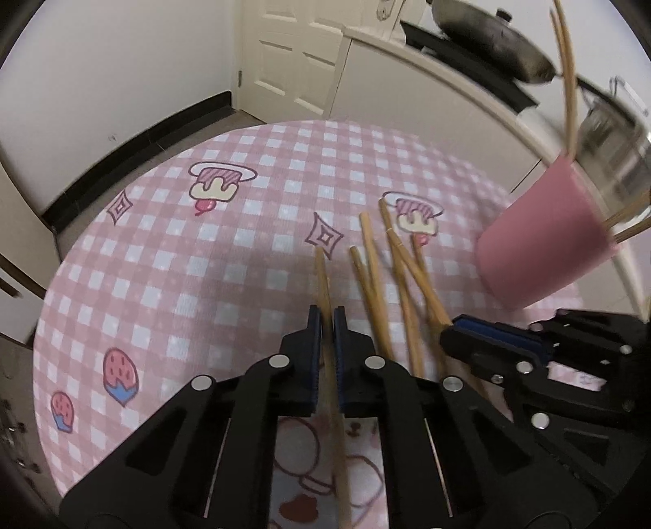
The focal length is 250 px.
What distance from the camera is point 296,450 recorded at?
9.5cm

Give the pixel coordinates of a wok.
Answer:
(488, 32)

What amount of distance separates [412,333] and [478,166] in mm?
355

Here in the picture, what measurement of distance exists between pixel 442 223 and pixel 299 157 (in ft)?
0.423

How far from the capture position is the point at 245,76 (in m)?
1.147

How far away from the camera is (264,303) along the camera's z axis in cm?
13.2

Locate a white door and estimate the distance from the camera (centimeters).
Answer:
(296, 53), 89.1 centimeters

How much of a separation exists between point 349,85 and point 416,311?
0.431 meters

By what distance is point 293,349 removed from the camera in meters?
0.090

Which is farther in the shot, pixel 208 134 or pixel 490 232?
pixel 208 134

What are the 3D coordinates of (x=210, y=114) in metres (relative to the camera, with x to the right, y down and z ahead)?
(-0.734, -0.854, 1.291)

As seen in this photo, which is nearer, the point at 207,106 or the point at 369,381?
the point at 369,381

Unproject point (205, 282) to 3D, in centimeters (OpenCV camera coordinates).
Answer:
(-6.8, 1.8, 12.9)

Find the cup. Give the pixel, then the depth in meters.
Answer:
(541, 240), 0.120 meters

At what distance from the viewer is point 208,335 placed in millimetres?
116

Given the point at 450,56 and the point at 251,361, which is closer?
the point at 251,361

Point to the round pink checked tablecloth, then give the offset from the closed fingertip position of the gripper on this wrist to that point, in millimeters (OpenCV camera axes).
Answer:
[183, 265], offset (-84, -27, 0)

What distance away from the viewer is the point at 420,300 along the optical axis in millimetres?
152

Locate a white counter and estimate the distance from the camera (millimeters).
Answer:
[427,68], 298 millimeters

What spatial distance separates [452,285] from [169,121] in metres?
1.555

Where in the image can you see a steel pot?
(614, 138)

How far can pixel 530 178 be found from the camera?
300mm

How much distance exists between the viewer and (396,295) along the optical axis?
15.0 centimetres
